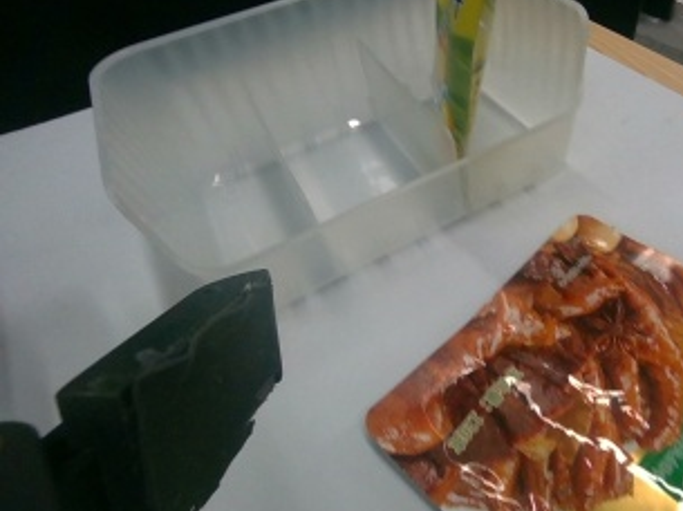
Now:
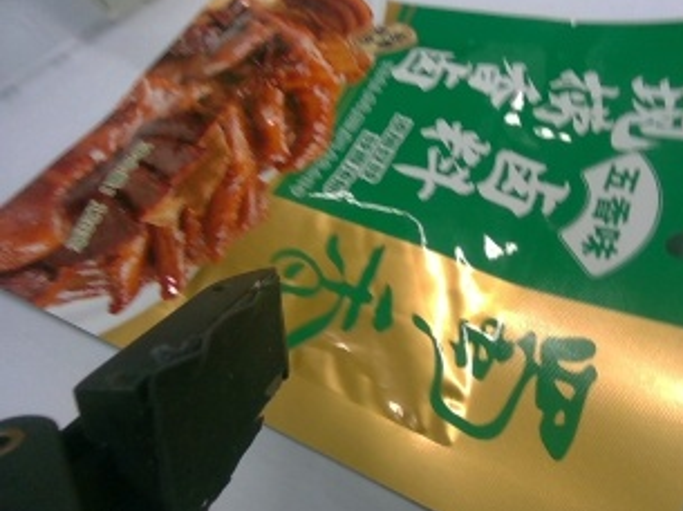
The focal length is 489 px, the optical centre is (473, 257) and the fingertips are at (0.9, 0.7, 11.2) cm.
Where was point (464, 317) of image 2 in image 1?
out of view
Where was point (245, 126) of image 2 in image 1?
[604, 385]
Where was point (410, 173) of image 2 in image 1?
out of view
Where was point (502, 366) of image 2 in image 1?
out of view
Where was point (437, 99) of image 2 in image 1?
out of view
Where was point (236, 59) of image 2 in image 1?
[588, 308]
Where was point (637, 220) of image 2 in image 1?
out of view
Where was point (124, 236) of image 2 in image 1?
[497, 454]
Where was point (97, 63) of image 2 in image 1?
[452, 254]
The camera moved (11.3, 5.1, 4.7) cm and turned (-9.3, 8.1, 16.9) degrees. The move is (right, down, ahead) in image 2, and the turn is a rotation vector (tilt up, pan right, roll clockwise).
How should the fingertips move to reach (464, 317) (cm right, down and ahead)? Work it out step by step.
Match in image 1: out of view, so can't triangulate
Depth by eye ≈ 12.8 cm
Right of the camera = (x − centre x) × depth ÷ focal length = (464 − 473) × 12.8 ÷ 489 = -0.2 cm
Down from the camera = (y − centre y) × depth ÷ focal length = (317 − 257) × 12.8 ÷ 489 = 1.6 cm
From the fingertips = (right, down, depth) − fingertips = (-0.2, 1.6, 12.8) − (0.9, 0.7, 11.2) = (-1.1, 0.9, 1.6) cm
Between the fingers? maybe
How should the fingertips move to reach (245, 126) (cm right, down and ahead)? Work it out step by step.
Match in image 1: (604, 385)
Lens distortion: small
Without the rotation = (604, 385) rotated by (9.3, -8.1, -16.9) degrees = (549, 270)
Disparity in x = 549 − 245 = 304 px
Pixels from centre = 549 − 473 = 76 px
Depth = (focal length × move right − pixels from centre × move ahead) ÷ disparity = (489 × 11.3 − 76 × 4.7) ÷ 304 = (5525.7 − 357.2) ÷ 304 = 5168.5 ÷ 304 = 17.0 cm
Right of the camera = (x − centre x) × depth ÷ focal length = (245 − 473) × 17.0 ÷ 489 = -7.9 cm
Down from the camera = (y − centre y) × depth ÷ focal length = (126 − 257) × 17.0 ÷ 489 = -4.6 cm
From the fingertips = (right, down, depth) − fingertips = (-7.9, -4.6, 17.0) − (0.9, 0.7, 11.2) = (-8.8, -5.3, 5.8) cm
Between the fingers? no
